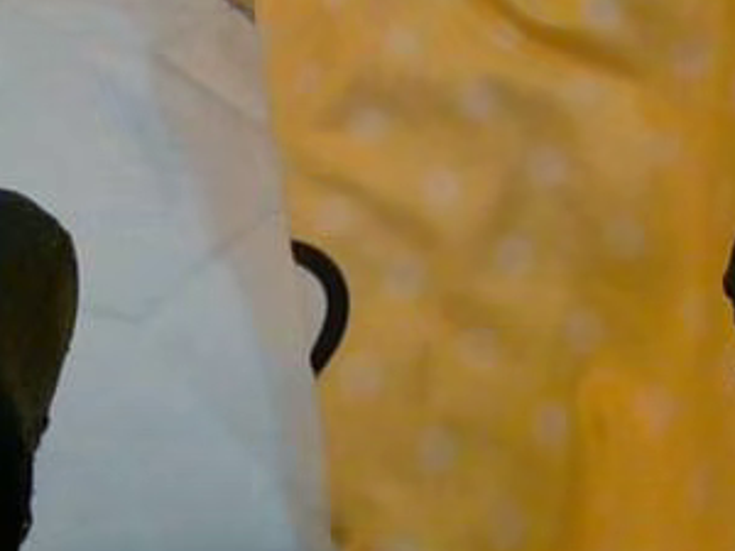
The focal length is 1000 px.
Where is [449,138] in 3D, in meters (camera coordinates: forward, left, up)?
(0.260, -0.021, 0.036)

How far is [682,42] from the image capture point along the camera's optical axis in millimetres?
267

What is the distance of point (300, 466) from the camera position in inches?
10.37

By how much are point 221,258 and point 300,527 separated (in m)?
0.079

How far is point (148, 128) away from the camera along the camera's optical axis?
32.9 centimetres

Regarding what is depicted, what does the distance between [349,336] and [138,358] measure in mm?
62

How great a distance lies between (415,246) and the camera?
0.837 ft

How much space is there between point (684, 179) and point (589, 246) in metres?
0.030

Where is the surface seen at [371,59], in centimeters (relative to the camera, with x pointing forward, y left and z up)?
(26.8, -0.1, 5.9)

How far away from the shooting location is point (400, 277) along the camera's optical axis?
0.254 m

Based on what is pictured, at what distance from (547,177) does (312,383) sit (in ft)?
0.271

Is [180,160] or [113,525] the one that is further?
[180,160]

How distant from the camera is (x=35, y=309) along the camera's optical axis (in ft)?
0.291

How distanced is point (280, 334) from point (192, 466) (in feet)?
0.138

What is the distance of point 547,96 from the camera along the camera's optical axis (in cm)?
26.2

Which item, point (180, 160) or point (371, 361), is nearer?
point (371, 361)

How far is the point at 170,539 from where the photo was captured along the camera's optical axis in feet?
0.847

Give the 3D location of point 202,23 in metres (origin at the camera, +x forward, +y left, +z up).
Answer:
(0.368, 0.063, 0.095)

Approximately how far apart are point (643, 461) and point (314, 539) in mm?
83

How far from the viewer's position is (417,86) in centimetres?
26.4
